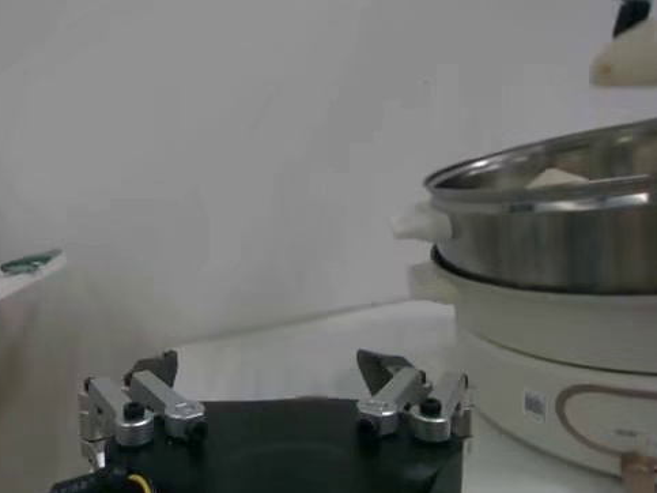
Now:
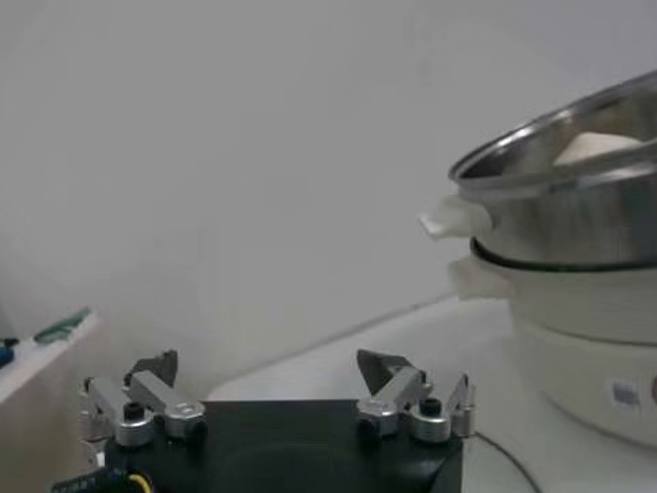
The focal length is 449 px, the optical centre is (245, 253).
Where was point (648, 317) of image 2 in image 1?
[567, 339]
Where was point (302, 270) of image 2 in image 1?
[274, 249]
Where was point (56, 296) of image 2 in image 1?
[28, 231]
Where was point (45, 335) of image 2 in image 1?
[12, 266]
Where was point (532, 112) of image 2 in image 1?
[517, 139]
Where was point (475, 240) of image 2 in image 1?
[435, 247]
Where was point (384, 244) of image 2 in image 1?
[356, 238]
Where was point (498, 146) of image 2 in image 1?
[475, 165]
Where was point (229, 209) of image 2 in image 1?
[214, 176]
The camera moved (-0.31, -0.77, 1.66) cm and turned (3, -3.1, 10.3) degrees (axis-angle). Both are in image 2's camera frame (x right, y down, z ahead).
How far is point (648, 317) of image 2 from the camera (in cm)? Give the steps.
In image 1: (567, 339)
Lens distortion: small
Corrected for the turn = (567, 339) rotated by (-3, 3.1, -10.3) degrees = (621, 303)
Parallax in x = 621 - 648 = -27 px
Pixels from centre = 621 - 245 = 376 px
Depth = (focal length × move right - pixels from centre × move ahead) / parallax = (449 × (-0.31) - 376 × 1.66) / (-27) = (-139.19 - 624.16) / (-27) = -763.35 / (-27) = 28.3 cm
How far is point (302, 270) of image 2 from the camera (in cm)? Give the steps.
In image 1: (274, 249)
Lens distortion: small
Corrected for the turn = (274, 249) rotated by (-3, 3.1, -10.3) degrees = (299, 265)
Parallax in y = 265 - 270 = -5 px, too small to triangulate
Depth by eye ≈ 71.3 cm
